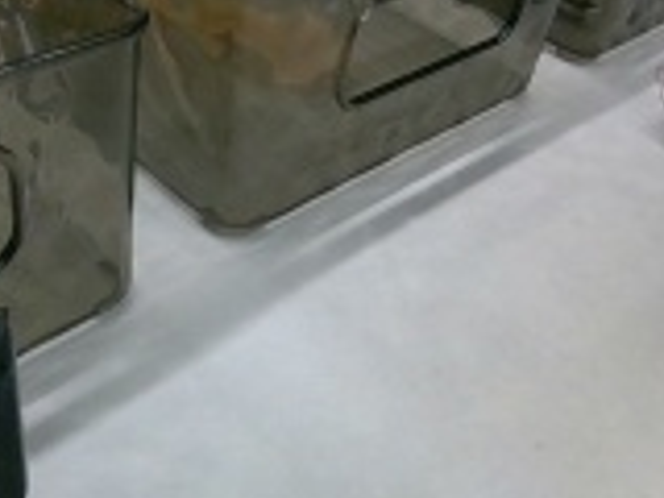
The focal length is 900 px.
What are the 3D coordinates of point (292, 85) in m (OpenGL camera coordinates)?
(-0.010, 0.041, -0.226)

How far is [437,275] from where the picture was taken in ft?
0.833

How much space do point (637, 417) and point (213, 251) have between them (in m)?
0.117

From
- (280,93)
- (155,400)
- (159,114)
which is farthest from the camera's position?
(159,114)

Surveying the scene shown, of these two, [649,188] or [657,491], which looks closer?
[657,491]

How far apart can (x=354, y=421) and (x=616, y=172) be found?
0.492ft

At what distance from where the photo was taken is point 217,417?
0.203 metres

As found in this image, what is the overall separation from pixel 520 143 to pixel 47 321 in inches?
6.97

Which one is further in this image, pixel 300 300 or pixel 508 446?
pixel 300 300

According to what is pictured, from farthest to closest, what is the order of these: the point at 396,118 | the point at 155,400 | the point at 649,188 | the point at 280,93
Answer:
the point at 649,188
the point at 396,118
the point at 280,93
the point at 155,400

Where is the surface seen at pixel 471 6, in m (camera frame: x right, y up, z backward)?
(0.051, 0.090, -0.342)

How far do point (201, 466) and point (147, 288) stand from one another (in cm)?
5.7

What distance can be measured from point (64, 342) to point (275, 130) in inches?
2.95

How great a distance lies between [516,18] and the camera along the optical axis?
0.297 meters

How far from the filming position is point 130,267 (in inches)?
8.68

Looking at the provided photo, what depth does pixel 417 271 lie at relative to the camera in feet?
0.832

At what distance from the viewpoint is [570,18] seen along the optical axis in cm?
35.7

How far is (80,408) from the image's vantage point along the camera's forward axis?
0.651 ft

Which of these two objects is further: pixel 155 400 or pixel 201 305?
pixel 201 305

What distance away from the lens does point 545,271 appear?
0.263m

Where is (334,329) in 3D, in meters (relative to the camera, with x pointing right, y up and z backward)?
(0.000, -0.021, -0.231)

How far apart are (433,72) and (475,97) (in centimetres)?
3.5

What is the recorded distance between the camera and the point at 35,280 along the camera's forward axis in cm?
19.4
